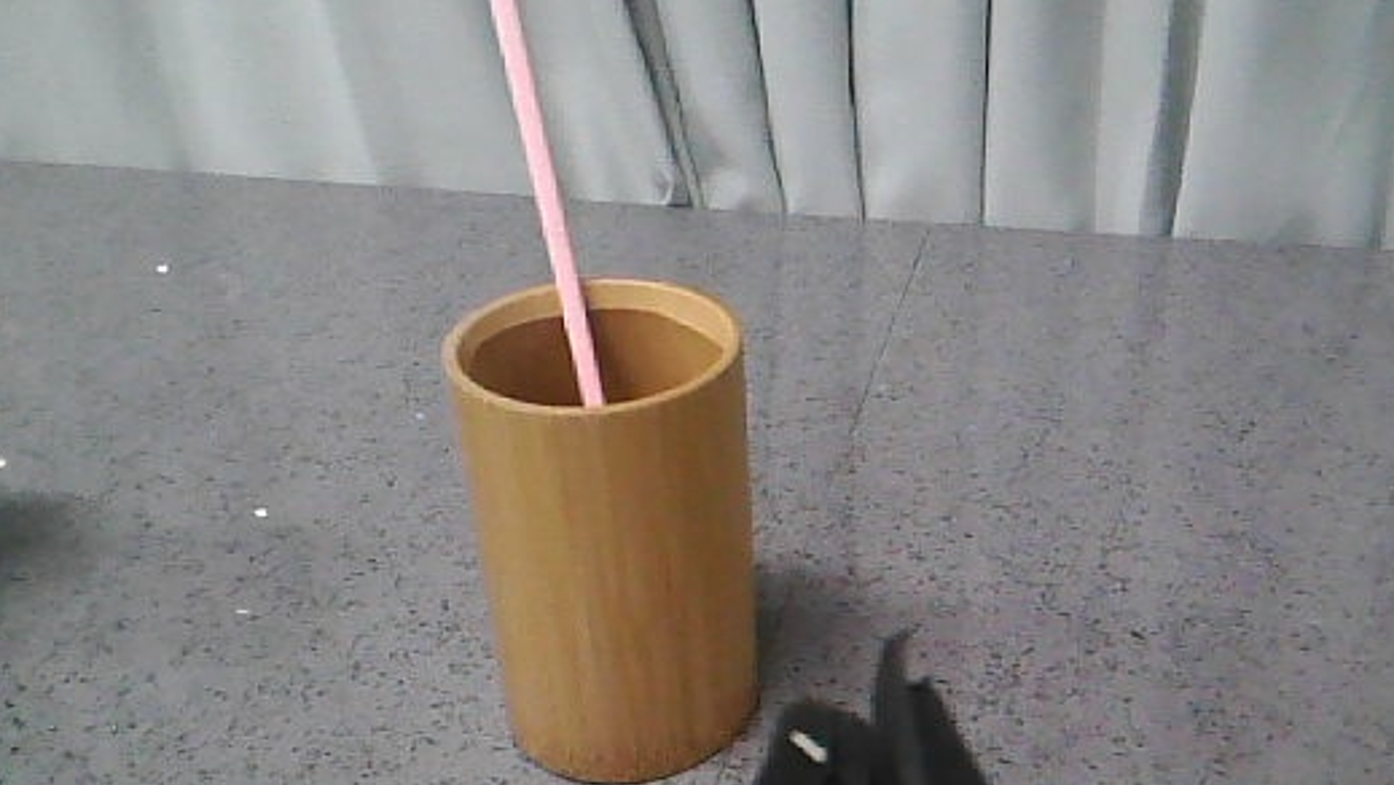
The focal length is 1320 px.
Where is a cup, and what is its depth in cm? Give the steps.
Pixel: (613, 509)
Endpoints: (482, 554), (751, 504)
Size in the image = √((751 − 482)² + (554 − 504)²) = 274 px
True size ≈ 7.6 cm
Distance from the camera = focal length × true size ÷ size in the image = 1320 × 7.6 ÷ 274 = 36.6 cm
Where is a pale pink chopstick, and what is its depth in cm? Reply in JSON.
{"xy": [506, 12], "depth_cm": 37.5}
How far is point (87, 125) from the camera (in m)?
0.862
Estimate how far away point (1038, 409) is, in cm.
59.0
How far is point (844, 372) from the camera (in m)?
0.624
